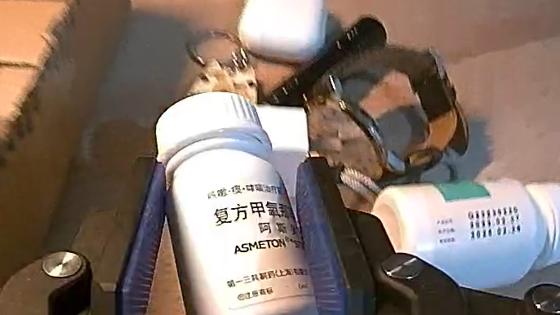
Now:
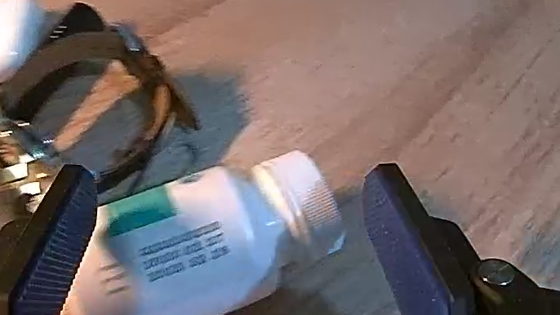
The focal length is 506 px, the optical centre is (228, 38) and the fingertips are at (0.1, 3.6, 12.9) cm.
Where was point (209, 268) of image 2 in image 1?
[507, 239]
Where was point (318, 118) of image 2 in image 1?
[540, 173]
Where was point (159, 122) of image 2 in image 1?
[447, 139]
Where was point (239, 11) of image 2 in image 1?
[484, 68]
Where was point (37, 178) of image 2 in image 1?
[350, 154]
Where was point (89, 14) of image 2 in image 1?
[377, 29]
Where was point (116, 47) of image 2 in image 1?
[421, 69]
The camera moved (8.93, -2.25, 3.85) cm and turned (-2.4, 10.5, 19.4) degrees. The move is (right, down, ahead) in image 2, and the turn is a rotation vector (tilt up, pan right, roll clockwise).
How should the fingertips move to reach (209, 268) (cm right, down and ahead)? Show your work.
In image 1: (507, 239)
Lens distortion: too large to triangulate
Depth by eye: about 11.8 cm
Right of the camera: about -0.5 cm
Down from the camera: about 5.8 cm
Offset = (right, down, depth) - fingertips = (-0.5, 5.8, 11.8) - (0.1, 3.6, 12.9) = (-0.6, 2.2, -1.1) cm
If I closed now, would that point be between the fingertips? maybe
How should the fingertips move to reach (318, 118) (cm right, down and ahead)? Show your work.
In image 1: (540, 173)
Lens distortion: too large to triangulate
Depth by eye: about 19.6 cm
Right of the camera: about 3.6 cm
Down from the camera: about 3.2 cm
Offset = (right, down, depth) - fingertips = (3.6, 3.2, 19.6) - (0.1, 3.6, 12.9) = (3.5, -0.4, 6.7) cm
If I closed now, would that point be between the fingertips? no
